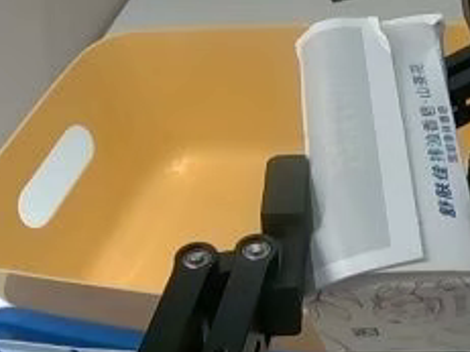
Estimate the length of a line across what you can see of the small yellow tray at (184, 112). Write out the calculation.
Actual size ≈ 19.7 cm
Opposite edges: (35, 306), (259, 26)
Size in the image = √((259 − 35)² + (306 − 26)²) = 359 px
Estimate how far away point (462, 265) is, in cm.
15.1
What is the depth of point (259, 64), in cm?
49.6
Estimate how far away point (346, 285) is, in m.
0.155
